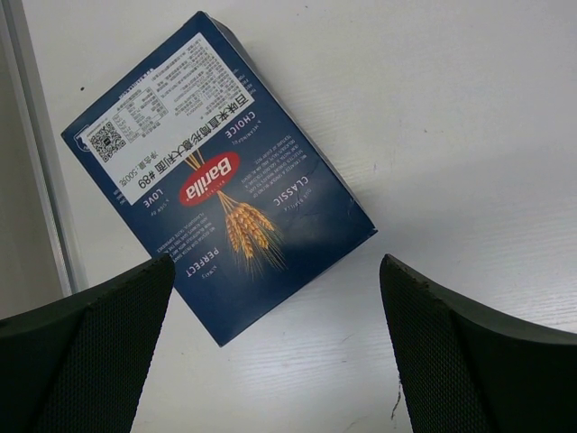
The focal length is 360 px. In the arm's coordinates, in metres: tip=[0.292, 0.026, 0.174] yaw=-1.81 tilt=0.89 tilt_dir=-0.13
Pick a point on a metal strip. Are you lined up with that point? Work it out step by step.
Metal strip: pixel (41, 180)
Going straight down, the gripper lands at: (297, 245)
Error right in the picture ≈ -0.276 m
Error up in the picture ≈ 0.056 m
Picture right, in the arm's axes = (cos(yaw), sin(yaw)) = (cos(-1.81), sin(-1.81)) = (-0.237, -0.972)
Picture up, in the arm's axes = (-sin(yaw), cos(yaw)) = (0.972, -0.237)
Move = error right * picture right + error up * picture up = -0.276 * (-0.237, -0.972) + 0.056 * (0.972, -0.237) = (0.120, 0.255) m
Target = tip + move = (0.292, 0.026) + (0.120, 0.255) = (0.412, 0.281) m
Length of the move = sqrt(0.120^2 + 0.255^2) = 0.282 m
Lined up (within 0.02 m)? 0.282 >= 0.02, so no
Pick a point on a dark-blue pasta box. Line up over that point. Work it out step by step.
Dark-blue pasta box: pixel (221, 180)
Going straight down, the gripper lands at: (297, 245)
Error right in the picture ≈ -0.053 m
Error up in the picture ≈ 0.043 m
Picture right, in the arm's axes = (cos(yaw), sin(yaw)) = (cos(-1.81), sin(-1.81)) = (-0.237, -0.972)
Picture up, in the arm's axes = (-sin(yaw), cos(yaw)) = (0.972, -0.237)
Move = error right * picture right + error up * picture up = -0.053 * (-0.237, -0.972) + 0.043 * (0.972, -0.237) = (0.054, 0.041) m
Target = tip + move = (0.292, 0.026) + (0.054, 0.041) = (0.346, 0.067) m
Length of the move = sqrt(0.054^2 + 0.041^2) = 0.068 m
Lined up before moving (within 0.02 m)? 0.068 >= 0.02, so no
